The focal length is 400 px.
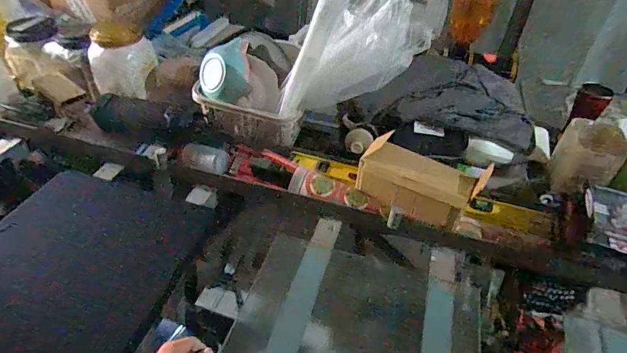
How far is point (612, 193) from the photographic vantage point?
766 mm

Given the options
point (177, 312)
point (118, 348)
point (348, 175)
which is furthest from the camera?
point (348, 175)

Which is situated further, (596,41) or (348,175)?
(596,41)

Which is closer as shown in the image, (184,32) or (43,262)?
(43,262)

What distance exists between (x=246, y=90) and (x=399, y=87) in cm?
36.2

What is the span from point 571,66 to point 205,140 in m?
1.650

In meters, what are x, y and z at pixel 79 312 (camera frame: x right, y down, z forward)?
(-0.406, 0.236, 0.695)

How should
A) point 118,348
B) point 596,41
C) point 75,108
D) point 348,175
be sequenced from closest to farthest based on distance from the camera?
point 118,348 < point 348,175 < point 75,108 < point 596,41

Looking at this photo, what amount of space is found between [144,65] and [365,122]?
0.603 meters

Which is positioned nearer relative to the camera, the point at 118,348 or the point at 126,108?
the point at 118,348

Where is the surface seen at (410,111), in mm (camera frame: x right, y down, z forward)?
(228, -152, 943)

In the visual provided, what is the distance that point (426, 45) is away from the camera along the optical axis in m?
0.851

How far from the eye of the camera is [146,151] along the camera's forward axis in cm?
98.6

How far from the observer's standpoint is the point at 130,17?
4.687 ft

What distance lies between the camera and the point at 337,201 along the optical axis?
34.01 inches

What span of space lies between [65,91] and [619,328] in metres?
1.307

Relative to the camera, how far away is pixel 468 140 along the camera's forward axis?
900 millimetres

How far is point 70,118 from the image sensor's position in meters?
1.053

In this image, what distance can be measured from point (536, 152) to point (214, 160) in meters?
0.759

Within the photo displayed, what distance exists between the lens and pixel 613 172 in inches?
32.38

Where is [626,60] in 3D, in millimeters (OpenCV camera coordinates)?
(1270, -471, 1625)

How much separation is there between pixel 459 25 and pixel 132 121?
0.917 meters

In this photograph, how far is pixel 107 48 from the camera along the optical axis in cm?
104.9
